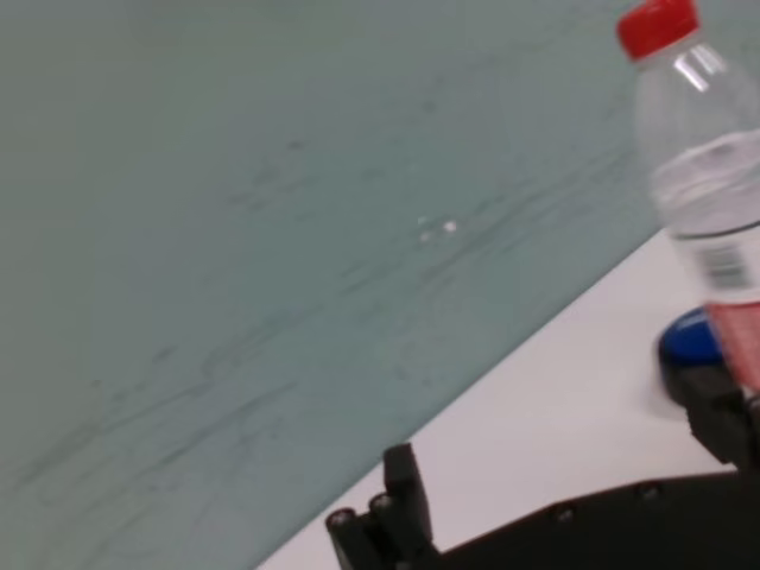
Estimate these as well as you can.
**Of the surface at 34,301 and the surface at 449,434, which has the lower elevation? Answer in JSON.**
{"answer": "surface at 449,434"}

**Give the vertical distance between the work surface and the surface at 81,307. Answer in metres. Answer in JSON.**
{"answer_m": 0.216}

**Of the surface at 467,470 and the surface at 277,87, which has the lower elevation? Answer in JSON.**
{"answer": "surface at 467,470"}

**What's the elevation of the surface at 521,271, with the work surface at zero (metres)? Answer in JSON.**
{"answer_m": 0.053}

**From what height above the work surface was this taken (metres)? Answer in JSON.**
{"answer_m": 0.252}

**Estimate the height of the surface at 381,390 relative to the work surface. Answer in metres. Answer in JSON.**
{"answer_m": 0.044}

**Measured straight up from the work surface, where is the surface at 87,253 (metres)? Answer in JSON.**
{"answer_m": 0.243}

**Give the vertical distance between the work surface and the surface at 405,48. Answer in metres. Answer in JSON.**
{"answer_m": 0.265}

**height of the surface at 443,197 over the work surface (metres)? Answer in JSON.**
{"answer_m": 0.147}

